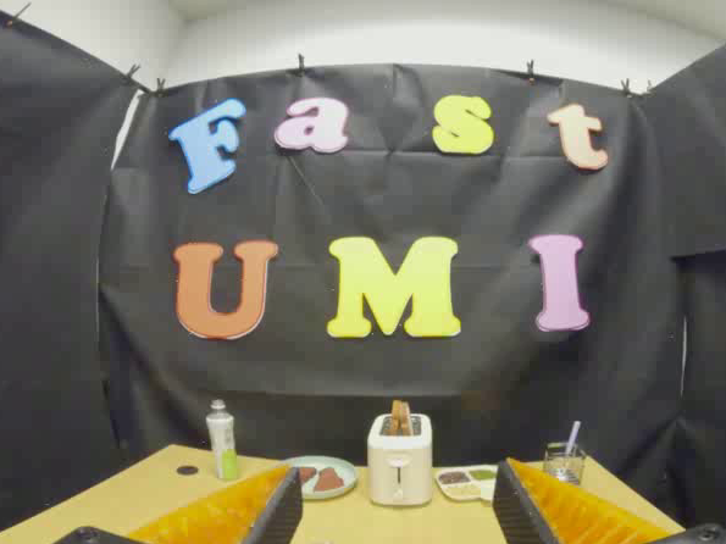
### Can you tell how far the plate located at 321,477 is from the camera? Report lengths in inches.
29.3 in

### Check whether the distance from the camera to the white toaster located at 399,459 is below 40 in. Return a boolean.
True

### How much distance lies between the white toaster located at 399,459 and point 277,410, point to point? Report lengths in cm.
44.2 cm

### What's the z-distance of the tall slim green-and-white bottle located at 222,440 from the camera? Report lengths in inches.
30.0 in

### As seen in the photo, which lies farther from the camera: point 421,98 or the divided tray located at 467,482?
Point 421,98

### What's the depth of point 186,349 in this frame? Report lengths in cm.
102.9 cm

